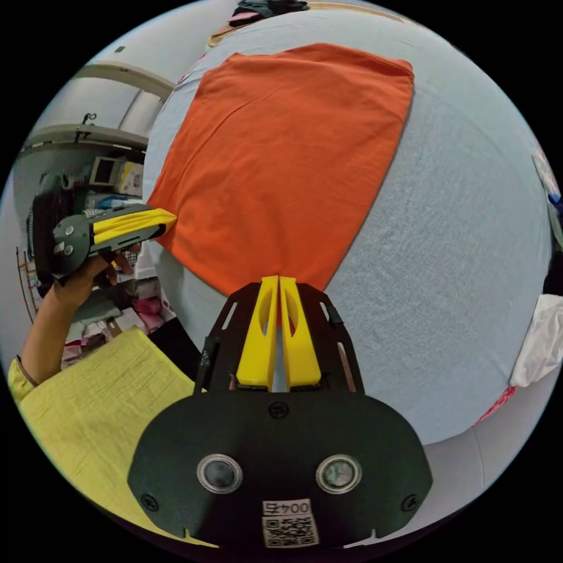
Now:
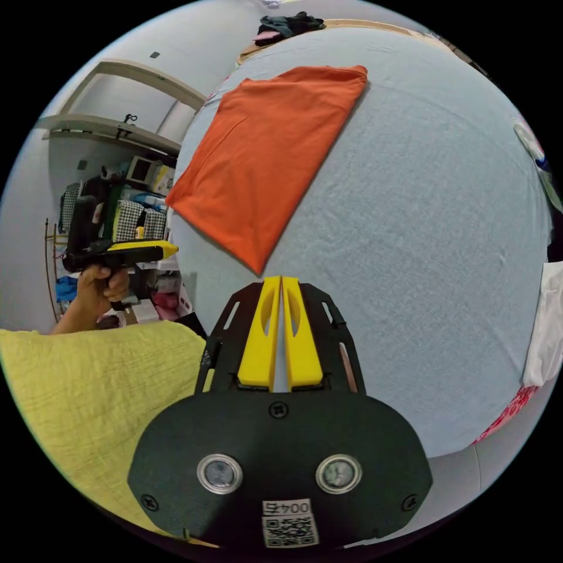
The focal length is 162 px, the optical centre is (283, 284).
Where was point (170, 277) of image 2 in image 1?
[148, 281]
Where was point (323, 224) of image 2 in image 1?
[374, 284]
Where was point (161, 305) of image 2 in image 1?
[144, 311]
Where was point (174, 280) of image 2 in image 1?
[153, 283]
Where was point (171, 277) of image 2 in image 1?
[149, 281]
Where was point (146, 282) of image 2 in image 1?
[125, 291]
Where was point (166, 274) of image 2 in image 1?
[144, 279]
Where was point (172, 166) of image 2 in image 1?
[139, 162]
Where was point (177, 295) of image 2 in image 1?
[160, 299]
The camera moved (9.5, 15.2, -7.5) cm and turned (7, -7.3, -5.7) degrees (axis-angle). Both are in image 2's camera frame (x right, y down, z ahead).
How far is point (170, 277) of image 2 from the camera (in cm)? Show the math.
In image 1: (148, 281)
Lens distortion: too large to triangulate
Depth ≈ 251.8 cm
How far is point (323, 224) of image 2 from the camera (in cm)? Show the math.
In image 1: (374, 284)
Lens distortion: too large to triangulate
Depth ≈ 28.3 cm
